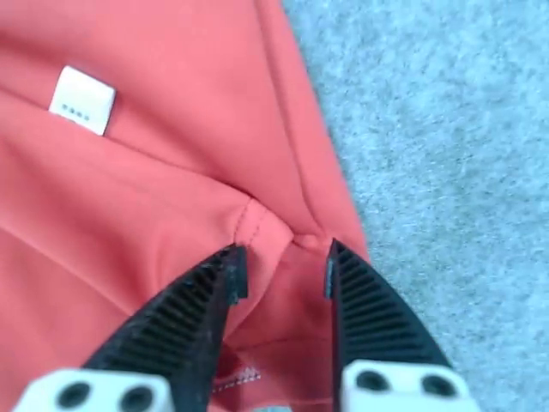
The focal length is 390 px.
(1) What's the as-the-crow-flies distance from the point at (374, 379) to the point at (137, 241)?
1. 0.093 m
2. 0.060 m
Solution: 1
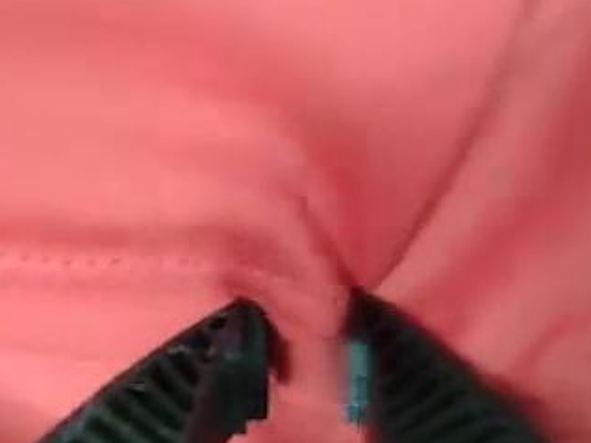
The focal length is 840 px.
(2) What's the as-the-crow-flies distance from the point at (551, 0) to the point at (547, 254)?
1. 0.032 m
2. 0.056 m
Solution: 1
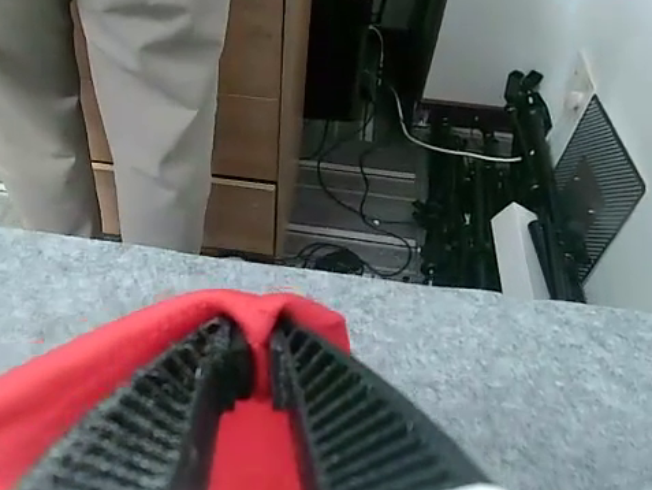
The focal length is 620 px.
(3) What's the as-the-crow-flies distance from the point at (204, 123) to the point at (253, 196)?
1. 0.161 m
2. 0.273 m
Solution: 2
